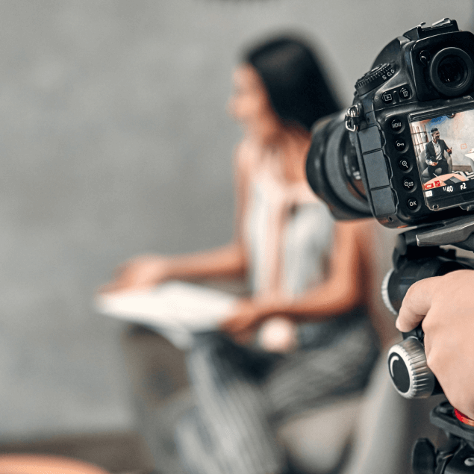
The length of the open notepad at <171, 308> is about 275 millimeters.
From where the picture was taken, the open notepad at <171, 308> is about 1535 millimeters away.
